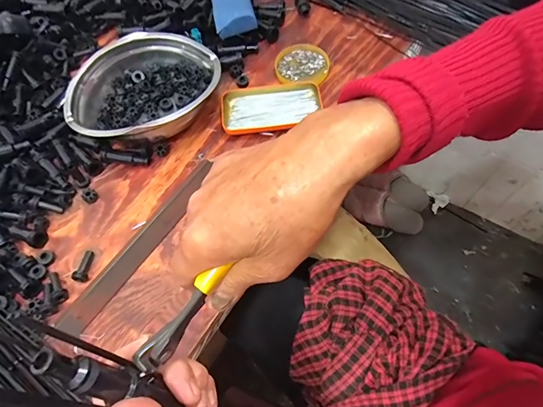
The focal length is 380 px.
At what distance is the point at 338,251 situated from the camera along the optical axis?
1.054 metres

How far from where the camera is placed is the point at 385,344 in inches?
19.34

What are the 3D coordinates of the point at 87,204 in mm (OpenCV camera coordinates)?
(-251, 1, 518)

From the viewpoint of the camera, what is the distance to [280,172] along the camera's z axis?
18.8cm

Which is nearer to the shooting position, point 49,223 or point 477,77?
point 477,77

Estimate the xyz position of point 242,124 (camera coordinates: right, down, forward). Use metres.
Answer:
(-0.043, -0.116, 0.554)

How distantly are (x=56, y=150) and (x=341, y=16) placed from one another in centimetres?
51.5

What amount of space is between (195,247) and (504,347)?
1.222 meters

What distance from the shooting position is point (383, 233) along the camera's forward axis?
4.220 ft

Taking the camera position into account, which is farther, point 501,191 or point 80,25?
point 501,191

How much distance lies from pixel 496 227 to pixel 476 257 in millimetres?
136

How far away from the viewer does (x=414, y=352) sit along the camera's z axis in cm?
47.4

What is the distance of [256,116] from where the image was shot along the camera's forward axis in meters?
0.564

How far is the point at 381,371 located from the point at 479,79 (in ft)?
1.235

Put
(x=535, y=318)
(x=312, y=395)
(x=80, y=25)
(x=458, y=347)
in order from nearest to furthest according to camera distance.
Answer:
1. (x=458, y=347)
2. (x=312, y=395)
3. (x=80, y=25)
4. (x=535, y=318)

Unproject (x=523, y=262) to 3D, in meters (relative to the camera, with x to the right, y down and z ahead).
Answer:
(0.818, 0.191, 1.232)

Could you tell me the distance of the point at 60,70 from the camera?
624mm

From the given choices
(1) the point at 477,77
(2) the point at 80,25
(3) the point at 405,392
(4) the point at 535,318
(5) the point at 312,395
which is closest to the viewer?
(1) the point at 477,77

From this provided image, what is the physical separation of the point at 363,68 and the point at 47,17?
1.780ft

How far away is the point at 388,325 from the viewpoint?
0.501 metres

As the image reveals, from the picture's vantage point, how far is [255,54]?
0.626 metres

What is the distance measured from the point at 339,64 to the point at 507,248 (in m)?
0.995

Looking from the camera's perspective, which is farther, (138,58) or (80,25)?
(80,25)
